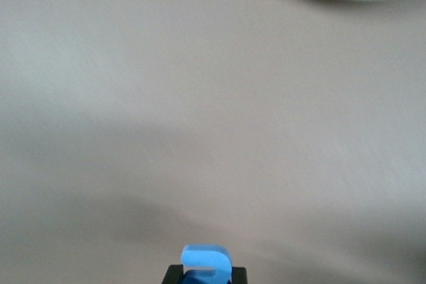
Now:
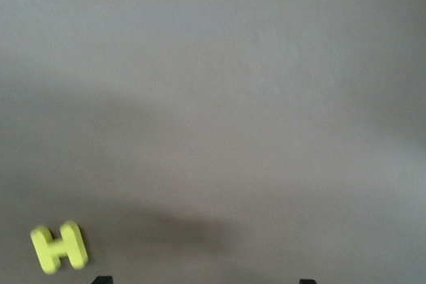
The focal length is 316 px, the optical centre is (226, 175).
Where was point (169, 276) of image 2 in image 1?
out of view
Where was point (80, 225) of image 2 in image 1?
out of view
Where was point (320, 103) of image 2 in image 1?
out of view
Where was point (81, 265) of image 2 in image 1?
out of view
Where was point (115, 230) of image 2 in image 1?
out of view
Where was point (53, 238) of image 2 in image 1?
out of view
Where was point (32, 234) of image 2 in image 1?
out of view
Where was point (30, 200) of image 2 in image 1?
out of view
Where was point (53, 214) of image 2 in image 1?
out of view
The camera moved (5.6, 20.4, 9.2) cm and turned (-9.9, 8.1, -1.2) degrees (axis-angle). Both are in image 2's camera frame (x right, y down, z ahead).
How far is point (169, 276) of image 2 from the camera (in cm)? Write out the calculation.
In image 1: out of view, so can't triangulate
Estimated depth: about 23.8 cm
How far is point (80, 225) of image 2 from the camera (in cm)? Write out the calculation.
In image 1: out of view, so can't triangulate
Estimated depth: about 22.1 cm
